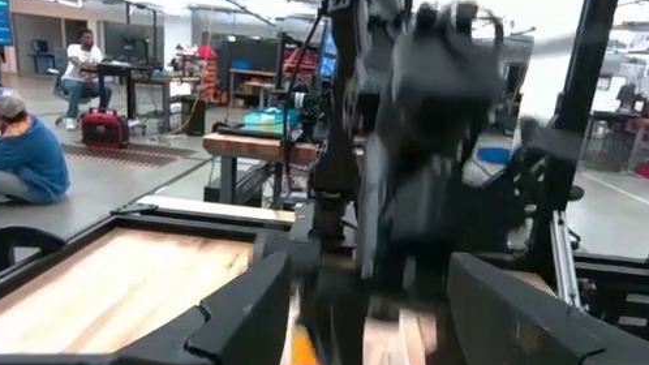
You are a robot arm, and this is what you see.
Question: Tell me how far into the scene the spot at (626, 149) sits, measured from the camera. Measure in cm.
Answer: 473.2 cm.

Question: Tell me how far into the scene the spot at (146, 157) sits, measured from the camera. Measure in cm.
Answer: 472.3 cm.

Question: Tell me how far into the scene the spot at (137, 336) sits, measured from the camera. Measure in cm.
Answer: 46.7 cm.

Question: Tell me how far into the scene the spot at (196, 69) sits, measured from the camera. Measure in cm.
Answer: 490.0 cm.

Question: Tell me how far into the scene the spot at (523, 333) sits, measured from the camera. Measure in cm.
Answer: 7.0 cm.

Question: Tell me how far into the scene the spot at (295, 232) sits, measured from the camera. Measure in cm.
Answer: 74.8 cm.

